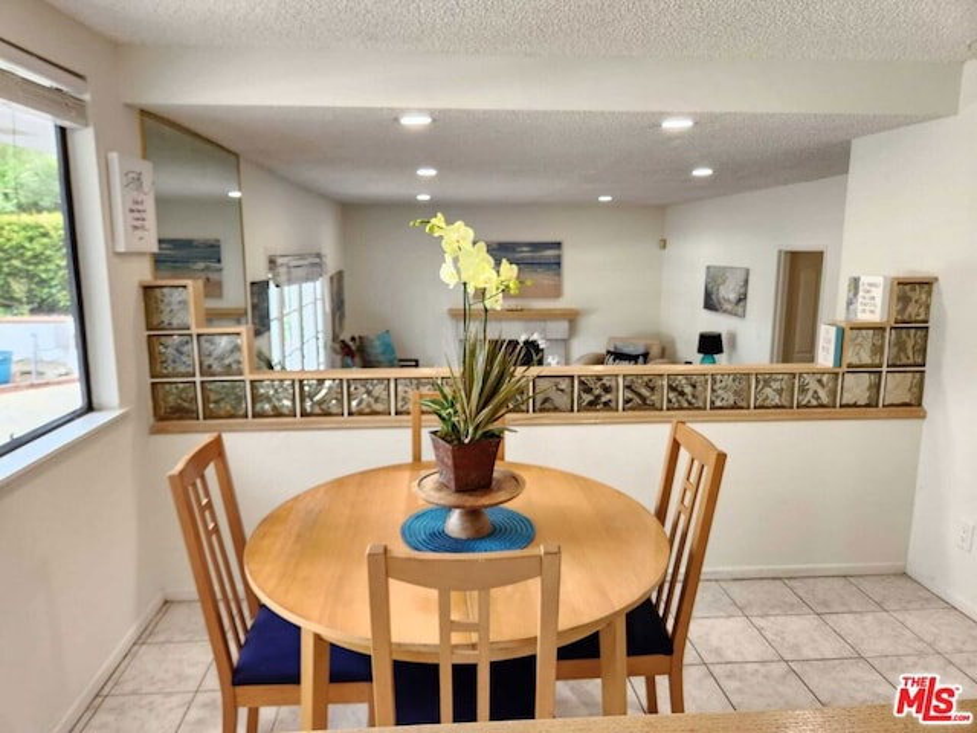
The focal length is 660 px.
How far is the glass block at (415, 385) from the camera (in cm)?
273.0
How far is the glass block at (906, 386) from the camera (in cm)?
289.6
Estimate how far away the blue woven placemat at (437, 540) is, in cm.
173.6
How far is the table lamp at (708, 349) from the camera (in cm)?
594.5
